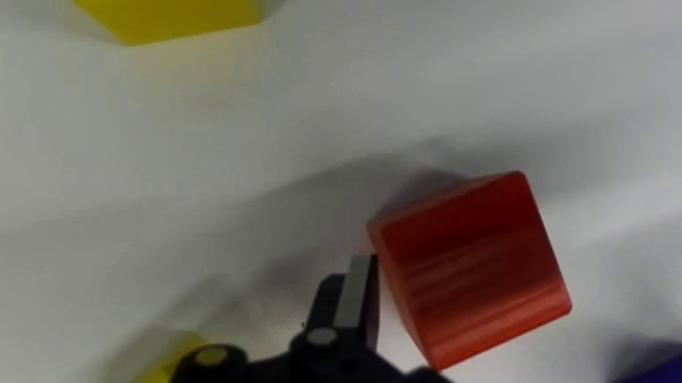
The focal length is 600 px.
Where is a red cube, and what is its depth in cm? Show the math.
Position in the image: (463, 249)
Endpoints: (396, 299), (547, 237)
Apparent span = √((547 − 396)² + (299 − 237)²) = 163 px
True span ≈ 5.3 cm
Depth = focal length × true span / apparent span = 600 × 5.3 / 163 = 19.5 cm
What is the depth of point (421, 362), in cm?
23.8
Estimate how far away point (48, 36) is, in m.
0.215
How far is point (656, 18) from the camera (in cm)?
25.7
